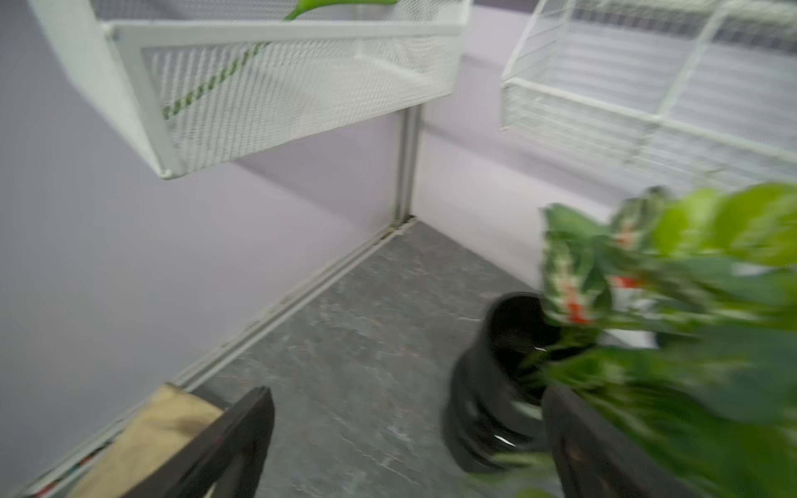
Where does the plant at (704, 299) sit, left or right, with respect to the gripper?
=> Right.
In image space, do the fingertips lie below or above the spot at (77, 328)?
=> Below.
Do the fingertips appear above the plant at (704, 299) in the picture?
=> No.
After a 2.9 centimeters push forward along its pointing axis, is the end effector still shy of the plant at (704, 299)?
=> Yes.
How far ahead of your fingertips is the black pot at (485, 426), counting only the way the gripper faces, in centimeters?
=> Approximately 8.9 centimeters.
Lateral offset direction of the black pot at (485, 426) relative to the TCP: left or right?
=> Right.
